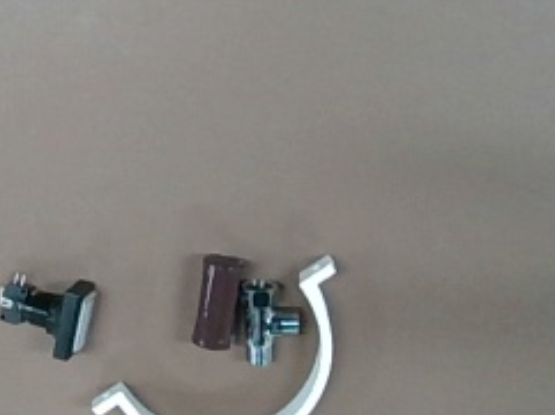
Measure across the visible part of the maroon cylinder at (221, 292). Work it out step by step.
Actual size ≈ 6.6 cm
Edges: (213, 350), (227, 256)
Apparent size = √((227 − 213)² + (350 − 256)²) = 95 px
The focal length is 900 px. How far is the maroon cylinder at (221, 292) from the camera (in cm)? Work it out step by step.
Distance from the camera = focal length × actual size / apparent size = 900 × 6.6 / 95 = 62.5 cm
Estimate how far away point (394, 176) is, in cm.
60.9
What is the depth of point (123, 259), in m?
0.63
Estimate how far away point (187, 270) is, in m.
0.63
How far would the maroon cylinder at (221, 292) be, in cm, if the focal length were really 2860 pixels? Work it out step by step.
Distance from the camera = focal length × actual size / apparent size = 2860 × 6.6 / 95 = 198.7 cm
